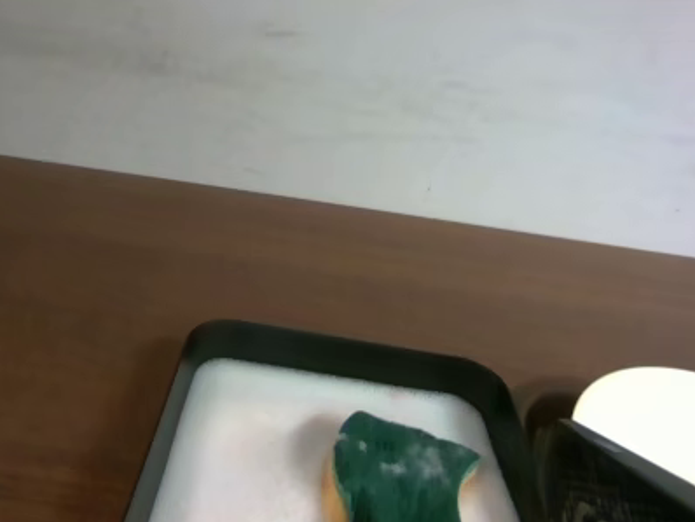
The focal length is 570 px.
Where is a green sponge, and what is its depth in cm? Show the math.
Pixel: (399, 472)
Endpoints: (323, 488), (458, 493)
Span in pixels = sqrt((458 - 323)^2 + (493 - 488)^2) = 135 px
Actual span ≈ 6.1 cm
Depth = focal length * actual span / span in pixels = 570 * 6.1 / 135 = 25.8 cm
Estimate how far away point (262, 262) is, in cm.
47.3
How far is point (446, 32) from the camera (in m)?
0.505
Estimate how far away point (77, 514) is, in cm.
26.1
